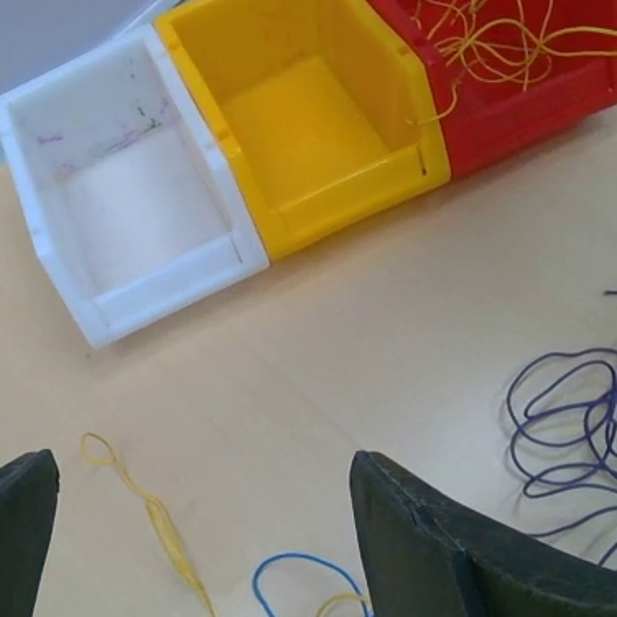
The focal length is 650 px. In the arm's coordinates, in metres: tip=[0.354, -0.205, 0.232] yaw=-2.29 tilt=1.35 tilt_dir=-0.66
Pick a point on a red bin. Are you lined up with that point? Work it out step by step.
Red bin: at (494, 120)
Going straight down, the gripper lands at: (312, 596)
Error right in the image: about 0.128 m
Error up in the image: about 0.254 m
Image right, in the arm's axes = (cos(yaw), sin(yaw)) = (cos(-2.29), sin(-2.29)) = (-0.659, -0.752)
Image up, in the arm's axes = (-sin(yaw), cos(yaw)) = (0.752, -0.659)
Move = error right * image right + error up * image up = 0.128 * (-0.659, -0.752) + 0.254 * (0.752, -0.659) = (0.107, -0.264) m
Target = tip + move = (0.354, -0.205) + (0.107, -0.264) = (0.461, -0.469) m
Distance to move = sqrt(0.107^2 + (-0.264)^2) = 0.285 m
Lined up (within 0.02 m)? 0.285 >= 0.02, so no
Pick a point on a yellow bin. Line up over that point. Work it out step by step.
Yellow bin: at (315, 99)
Going straight down, the gripper lands at: (312, 596)
Error right in the image: about 0.025 m
Error up in the image: about 0.339 m
Image right, in the arm's axes = (cos(yaw), sin(yaw)) = (cos(-2.29), sin(-2.29)) = (-0.659, -0.752)
Image up, in the arm's axes = (-sin(yaw), cos(yaw)) = (0.752, -0.659)
Move = error right * image right + error up * image up = 0.025 * (-0.659, -0.752) + 0.339 * (0.752, -0.659) = (0.238, -0.242) m
Target = tip + move = (0.354, -0.205) + (0.238, -0.242) = (0.592, -0.447) m
Distance to move = sqrt(0.238^2 + (-0.242)^2) = 0.339 m
Lined up before moving (within 0.02 m)? 0.339 >= 0.02, so no
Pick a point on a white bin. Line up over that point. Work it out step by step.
White bin: at (135, 214)
Going straight down, the gripper lands at: (312, 596)
Error right in the image: about -0.108 m
Error up in the image: about 0.263 m
Image right, in the arm's axes = (cos(yaw), sin(yaw)) = (cos(-2.29), sin(-2.29)) = (-0.659, -0.752)
Image up, in the arm's axes = (-sin(yaw), cos(yaw)) = (0.752, -0.659)
Move = error right * image right + error up * image up = -0.108 * (-0.659, -0.752) + 0.263 * (0.752, -0.659) = (0.269, -0.092) m
Target = tip + move = (0.354, -0.205) + (0.269, -0.092) = (0.623, -0.297) m
Distance to move = sqrt(0.269^2 + (-0.092)^2) = 0.284 m
Lined up before moving (within 0.02 m)? 0.284 >= 0.02, so no
